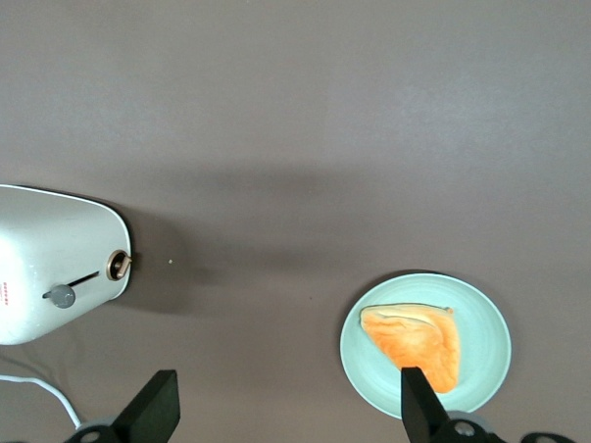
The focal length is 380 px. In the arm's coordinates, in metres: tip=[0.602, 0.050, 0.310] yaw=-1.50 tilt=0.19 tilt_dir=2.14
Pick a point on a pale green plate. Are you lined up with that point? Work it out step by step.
Pale green plate: at (372, 372)
Spot straight below the gripper: (353, 224)
Error right in the image ≈ 0.025 m
Error up in the image ≈ -0.192 m
Image right, in the arm's axes = (cos(yaw), sin(yaw)) = (cos(-1.50), sin(-1.50)) = (0.071, -0.997)
Image up, in the arm's axes = (-sin(yaw), cos(yaw)) = (0.997, 0.071)
Move = error right · image right + error up · image up = 0.025 · (0.071, -0.997) + (-0.192) · (0.997, 0.071) = (-0.190, -0.039) m
Target = tip + move = (0.602, 0.050) + (-0.190, -0.039) = (0.412, 0.011) m
Distance to move = √((-0.190)² + (-0.039)²) = 0.194 m
Lined up (within 0.02 m)? 0.194 ≥ 0.02, so no
